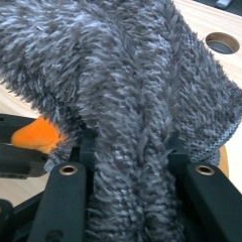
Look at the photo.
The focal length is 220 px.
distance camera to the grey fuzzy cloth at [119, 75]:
3.1 in
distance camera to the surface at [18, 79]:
3.2 in
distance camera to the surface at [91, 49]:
3.1 in
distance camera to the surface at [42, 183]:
8.4 in
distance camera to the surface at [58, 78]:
3.2 in
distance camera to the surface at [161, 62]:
3.3 in
